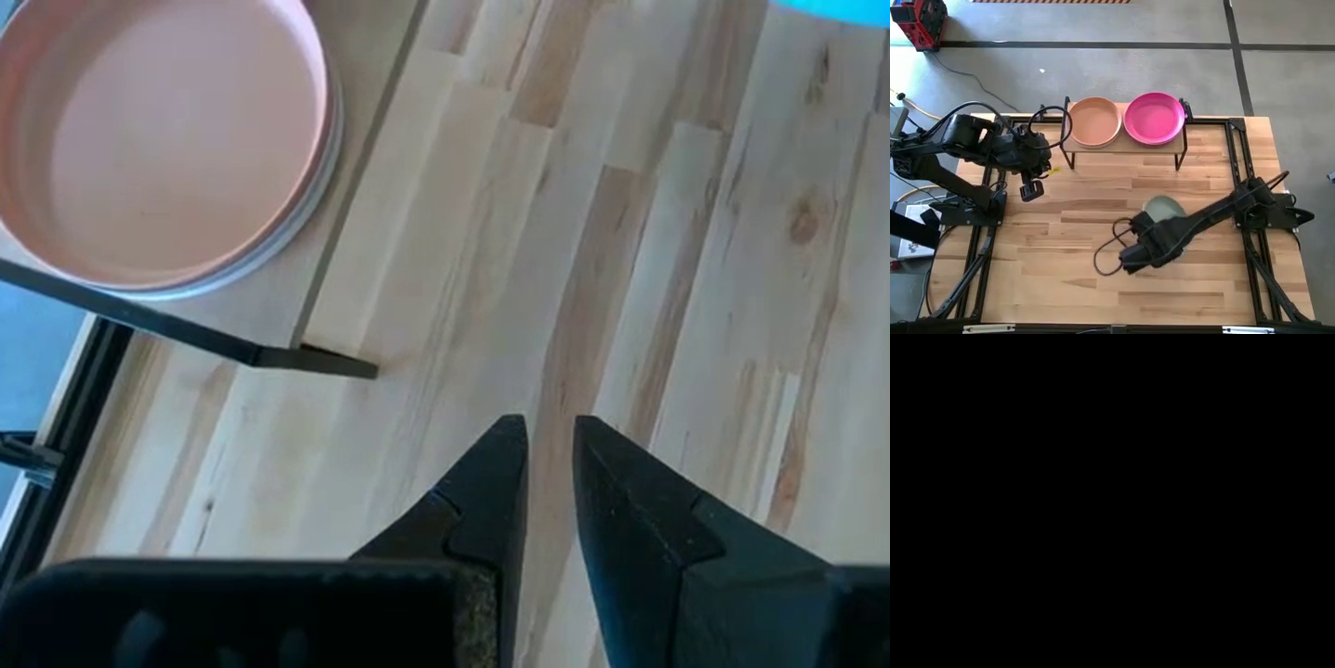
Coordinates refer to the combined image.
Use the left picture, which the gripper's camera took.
Projected onto the approach axis, the distance from the fingertips to the tan-pink plate at <154, 138> comes to 10.0 inches.
The lateral move that lines the hand up with the tan-pink plate at <154, 138> is 8.1 inches left.
